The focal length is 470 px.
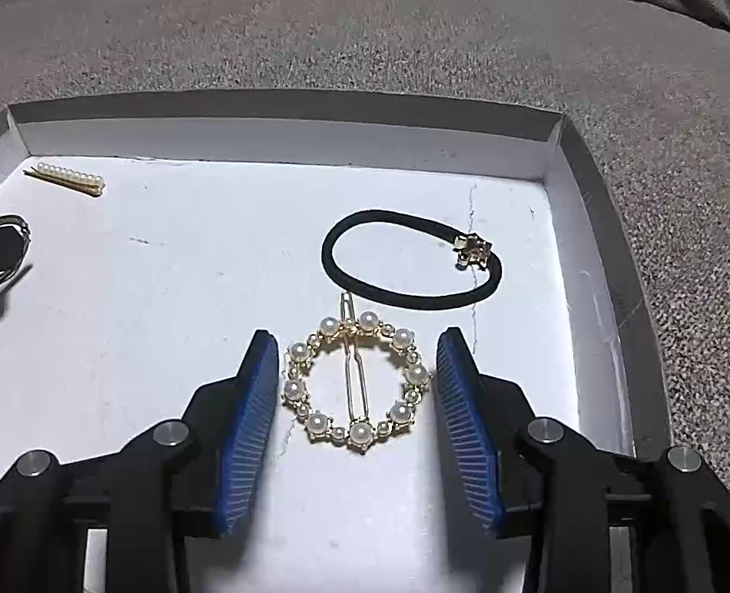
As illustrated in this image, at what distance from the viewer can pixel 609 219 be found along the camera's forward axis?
0.441ft

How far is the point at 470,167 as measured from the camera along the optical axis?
0.190 m

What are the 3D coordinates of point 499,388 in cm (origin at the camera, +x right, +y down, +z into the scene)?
(2.8, 1.9, 9.4)

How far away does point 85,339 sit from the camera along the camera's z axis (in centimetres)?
14.5

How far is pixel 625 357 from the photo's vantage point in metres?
0.114

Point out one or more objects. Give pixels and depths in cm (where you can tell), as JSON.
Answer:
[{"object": "pearl ring clip", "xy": [357, 385]}, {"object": "white tray", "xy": [281, 104], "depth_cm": 18.3}]

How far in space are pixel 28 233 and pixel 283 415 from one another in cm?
15.0

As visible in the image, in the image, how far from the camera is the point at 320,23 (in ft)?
1.044

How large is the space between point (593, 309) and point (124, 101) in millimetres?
216

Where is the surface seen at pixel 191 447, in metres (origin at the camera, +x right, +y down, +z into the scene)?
(-0.030, 0.027, 0.076)

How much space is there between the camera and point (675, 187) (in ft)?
0.651

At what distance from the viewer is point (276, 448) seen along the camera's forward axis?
12.4 centimetres

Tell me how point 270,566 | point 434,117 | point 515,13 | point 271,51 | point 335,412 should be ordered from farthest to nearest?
point 515,13
point 271,51
point 434,117
point 335,412
point 270,566

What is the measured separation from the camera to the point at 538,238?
0.172 m

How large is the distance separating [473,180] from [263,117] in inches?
3.68

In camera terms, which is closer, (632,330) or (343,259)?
(632,330)

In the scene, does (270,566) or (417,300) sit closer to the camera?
(270,566)

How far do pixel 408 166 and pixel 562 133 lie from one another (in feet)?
0.217
